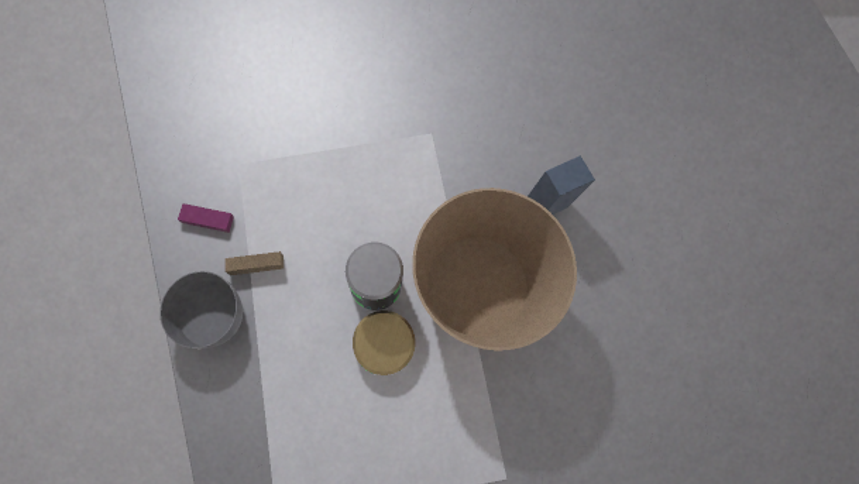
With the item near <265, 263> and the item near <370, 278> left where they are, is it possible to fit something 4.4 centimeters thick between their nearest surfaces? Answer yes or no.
Yes.
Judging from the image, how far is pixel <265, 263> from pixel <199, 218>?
12.5 centimeters.
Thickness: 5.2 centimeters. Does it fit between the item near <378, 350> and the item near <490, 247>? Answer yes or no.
No.
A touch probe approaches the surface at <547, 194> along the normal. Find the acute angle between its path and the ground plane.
0 deg.
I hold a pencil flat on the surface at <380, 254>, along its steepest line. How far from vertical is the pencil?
89 deg.
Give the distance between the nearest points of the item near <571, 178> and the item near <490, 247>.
3.9 centimeters.
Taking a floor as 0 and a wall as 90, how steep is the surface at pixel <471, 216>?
80 deg.
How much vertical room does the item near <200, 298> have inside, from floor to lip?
5.6 centimeters.
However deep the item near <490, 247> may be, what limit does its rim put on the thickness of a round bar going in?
19.1 centimeters.
